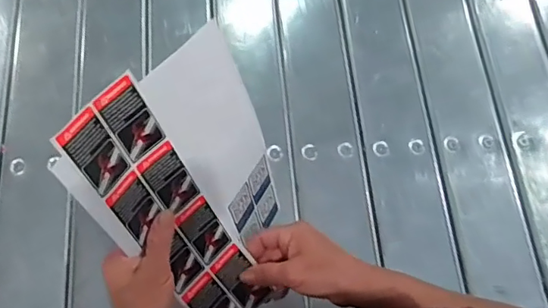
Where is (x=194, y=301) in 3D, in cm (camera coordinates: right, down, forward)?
(-7.4, 13.7, 48.0)

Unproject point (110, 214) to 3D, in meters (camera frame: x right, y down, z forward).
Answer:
(-0.127, 0.047, 0.394)

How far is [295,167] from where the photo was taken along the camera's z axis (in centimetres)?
72.4

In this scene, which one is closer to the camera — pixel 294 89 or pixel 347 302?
pixel 347 302

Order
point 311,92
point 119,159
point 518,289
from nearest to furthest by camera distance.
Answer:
point 119,159 < point 518,289 < point 311,92

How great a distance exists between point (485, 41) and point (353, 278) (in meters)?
0.551

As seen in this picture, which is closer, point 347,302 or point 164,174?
point 164,174

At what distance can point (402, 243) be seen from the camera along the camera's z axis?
2.294 ft

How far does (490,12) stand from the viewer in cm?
88.0

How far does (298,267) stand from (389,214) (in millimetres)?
277

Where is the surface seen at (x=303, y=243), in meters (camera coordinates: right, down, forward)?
(0.026, 0.082, 0.480)

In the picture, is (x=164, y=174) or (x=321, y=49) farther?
(x=321, y=49)

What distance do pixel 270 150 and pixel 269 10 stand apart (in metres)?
0.245

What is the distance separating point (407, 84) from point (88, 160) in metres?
0.551

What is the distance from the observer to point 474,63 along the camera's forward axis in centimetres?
84.4

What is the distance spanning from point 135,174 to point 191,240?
9.1 cm

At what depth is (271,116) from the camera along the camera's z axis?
752 millimetres

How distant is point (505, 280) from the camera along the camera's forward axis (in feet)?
2.281

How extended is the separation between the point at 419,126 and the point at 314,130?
0.151 m

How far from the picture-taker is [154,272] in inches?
16.34

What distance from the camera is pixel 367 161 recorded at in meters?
0.742

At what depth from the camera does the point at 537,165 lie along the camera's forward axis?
0.767m

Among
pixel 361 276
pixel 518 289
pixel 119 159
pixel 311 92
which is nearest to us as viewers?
pixel 119 159
